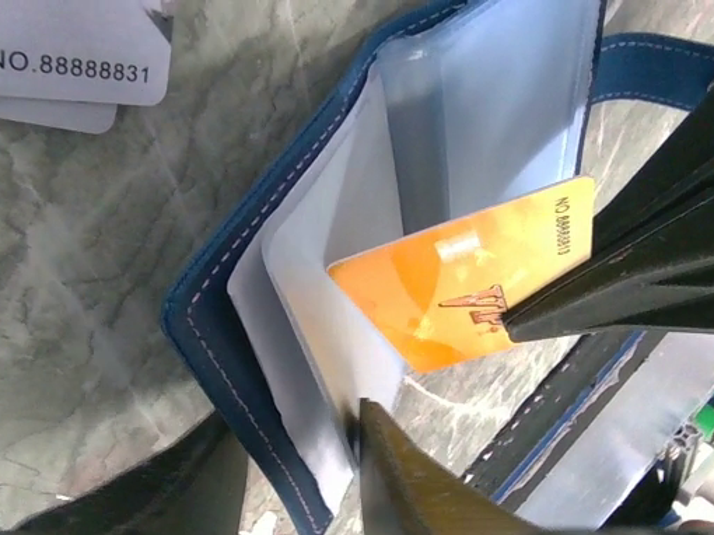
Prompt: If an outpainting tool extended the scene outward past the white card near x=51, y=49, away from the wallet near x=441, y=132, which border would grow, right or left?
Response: left

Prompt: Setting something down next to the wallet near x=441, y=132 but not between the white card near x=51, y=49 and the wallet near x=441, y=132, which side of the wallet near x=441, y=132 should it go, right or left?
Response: right

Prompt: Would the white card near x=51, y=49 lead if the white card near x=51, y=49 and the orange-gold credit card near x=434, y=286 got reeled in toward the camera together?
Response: yes

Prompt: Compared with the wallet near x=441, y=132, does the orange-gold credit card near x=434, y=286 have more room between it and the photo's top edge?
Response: yes

